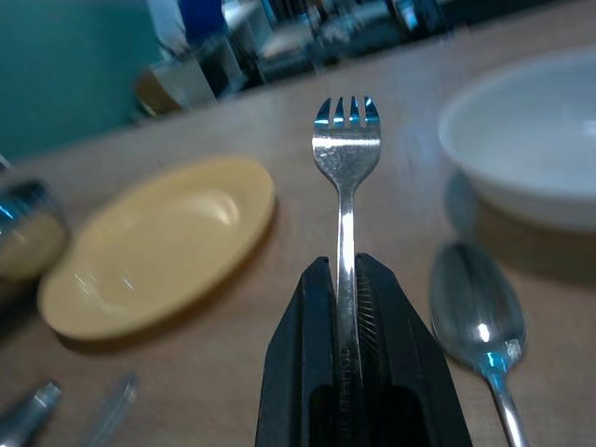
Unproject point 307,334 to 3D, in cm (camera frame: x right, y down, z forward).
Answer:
(0.2, 2.2, 7.2)

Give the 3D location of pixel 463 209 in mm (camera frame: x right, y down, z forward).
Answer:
(93, -6, 215)

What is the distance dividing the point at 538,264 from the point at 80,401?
234 millimetres

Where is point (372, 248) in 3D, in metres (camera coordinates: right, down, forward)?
(0.042, 0.016, 0.216)

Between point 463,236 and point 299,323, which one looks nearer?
point 299,323

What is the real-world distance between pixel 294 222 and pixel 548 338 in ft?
0.513

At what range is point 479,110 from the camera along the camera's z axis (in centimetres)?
21.9

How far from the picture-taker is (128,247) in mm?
293

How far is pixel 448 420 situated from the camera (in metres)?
0.060

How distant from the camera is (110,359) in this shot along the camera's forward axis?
212mm

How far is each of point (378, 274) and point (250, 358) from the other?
0.380ft

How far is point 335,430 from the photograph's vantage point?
6.7 centimetres

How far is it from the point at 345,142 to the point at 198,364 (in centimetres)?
13.2

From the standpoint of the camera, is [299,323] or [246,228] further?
[246,228]

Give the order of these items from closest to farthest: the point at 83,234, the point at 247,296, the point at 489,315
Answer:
the point at 489,315 → the point at 247,296 → the point at 83,234

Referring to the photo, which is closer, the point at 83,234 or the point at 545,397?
the point at 545,397

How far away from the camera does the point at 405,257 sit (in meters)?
0.201

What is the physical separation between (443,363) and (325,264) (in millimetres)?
37

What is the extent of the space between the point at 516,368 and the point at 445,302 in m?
0.037

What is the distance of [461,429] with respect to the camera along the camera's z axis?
0.198 feet

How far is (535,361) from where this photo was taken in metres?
0.140

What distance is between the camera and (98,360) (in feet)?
0.704

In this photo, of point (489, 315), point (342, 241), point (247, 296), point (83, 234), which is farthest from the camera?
point (83, 234)
